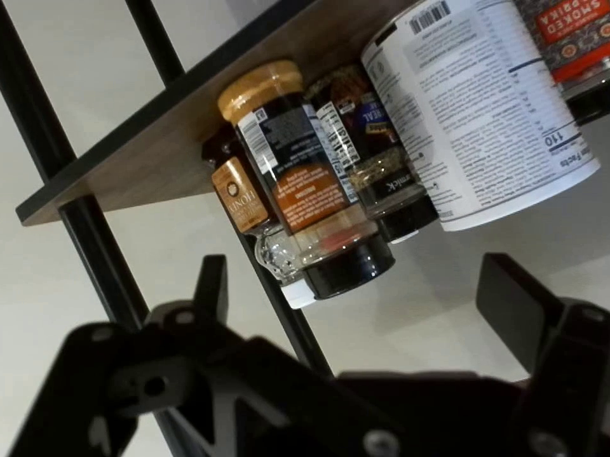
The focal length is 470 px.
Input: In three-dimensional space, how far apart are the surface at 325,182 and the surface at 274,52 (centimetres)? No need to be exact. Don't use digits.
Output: Eight centimetres
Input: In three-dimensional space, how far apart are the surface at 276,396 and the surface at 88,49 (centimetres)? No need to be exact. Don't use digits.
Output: Seventy-five centimetres
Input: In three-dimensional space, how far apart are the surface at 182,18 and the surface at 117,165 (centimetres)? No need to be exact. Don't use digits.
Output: Forty-two centimetres
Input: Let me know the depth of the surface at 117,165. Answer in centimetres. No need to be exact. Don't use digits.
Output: Thirty-one centimetres
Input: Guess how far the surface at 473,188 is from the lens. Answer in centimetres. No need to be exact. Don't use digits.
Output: Twenty-nine centimetres
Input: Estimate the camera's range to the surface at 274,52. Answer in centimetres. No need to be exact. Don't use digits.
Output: Twenty-six centimetres
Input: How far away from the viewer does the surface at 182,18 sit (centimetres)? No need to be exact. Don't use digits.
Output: Sixty-five centimetres
